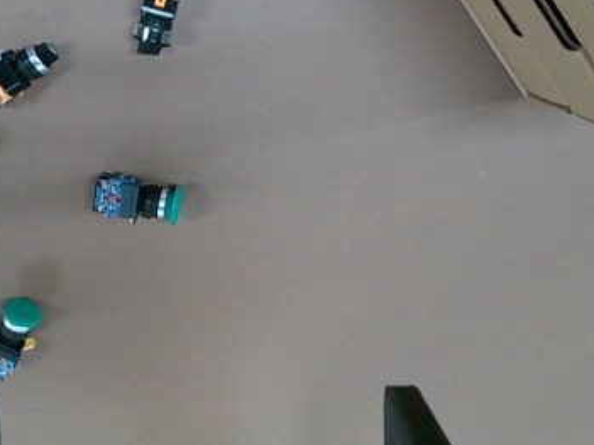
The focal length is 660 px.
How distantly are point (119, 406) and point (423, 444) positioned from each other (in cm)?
62.8

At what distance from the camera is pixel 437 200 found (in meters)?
0.65

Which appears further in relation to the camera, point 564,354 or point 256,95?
point 564,354

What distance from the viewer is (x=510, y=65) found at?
1.973 ft

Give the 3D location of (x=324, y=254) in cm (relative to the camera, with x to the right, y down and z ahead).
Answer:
(2.5, 3.1, 66.2)

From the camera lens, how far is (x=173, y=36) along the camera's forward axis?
0.57 meters

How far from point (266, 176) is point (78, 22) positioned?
0.22 meters

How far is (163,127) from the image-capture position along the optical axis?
1.954ft

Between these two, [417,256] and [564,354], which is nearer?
[417,256]

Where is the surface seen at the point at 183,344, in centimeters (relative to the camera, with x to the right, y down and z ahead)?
(-11.8, 12.4, 68.0)

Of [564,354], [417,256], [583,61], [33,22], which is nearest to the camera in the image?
[583,61]

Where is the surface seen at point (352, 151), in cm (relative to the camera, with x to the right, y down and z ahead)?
(5.2, -6.8, 62.6)

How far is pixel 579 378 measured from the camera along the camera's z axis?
29.49 inches

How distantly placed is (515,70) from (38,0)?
0.43 metres

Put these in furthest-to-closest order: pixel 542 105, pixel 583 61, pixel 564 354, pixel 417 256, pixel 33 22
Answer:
pixel 564 354, pixel 417 256, pixel 542 105, pixel 33 22, pixel 583 61

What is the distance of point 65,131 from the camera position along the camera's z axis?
0.59 metres

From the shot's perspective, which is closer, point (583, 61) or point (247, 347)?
point (583, 61)

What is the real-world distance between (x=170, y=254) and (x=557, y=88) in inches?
14.81

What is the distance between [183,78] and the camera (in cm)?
58.1

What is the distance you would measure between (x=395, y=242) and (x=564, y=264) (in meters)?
0.18

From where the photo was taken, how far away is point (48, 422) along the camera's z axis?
2.285 feet

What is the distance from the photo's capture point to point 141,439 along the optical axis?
71.6cm

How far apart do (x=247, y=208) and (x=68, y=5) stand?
25.0 cm
